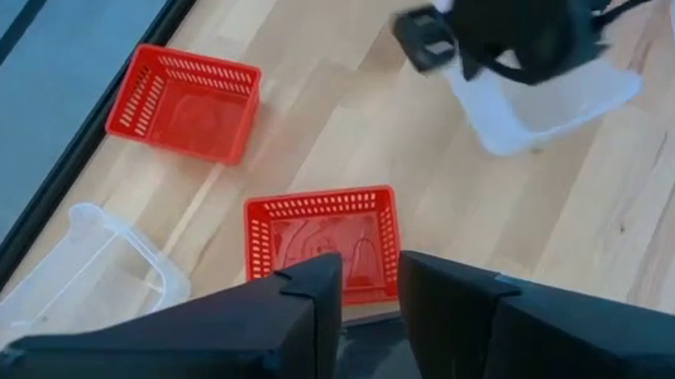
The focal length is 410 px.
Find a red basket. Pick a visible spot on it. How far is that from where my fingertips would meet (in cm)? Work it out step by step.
Where the fingertips would meet: at (368, 277), depth ≈ 11.0 cm
Red basket: at (188, 99), depth ≈ 51.3 cm
Forward = object depth - fingertip depth = 51.3 - 11.0 = 40.3 cm
Right of the fingertips ≈ -18.8 cm
Down from the fingertips ≈ -15.4 cm
Total distance = √(forward² + right² + down²) = √(40.3² + (-18.8)² + (-15.4)²) = 47.1 cm
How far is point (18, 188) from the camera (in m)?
1.430
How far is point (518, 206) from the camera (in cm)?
46.2
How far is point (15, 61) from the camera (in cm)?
157.5
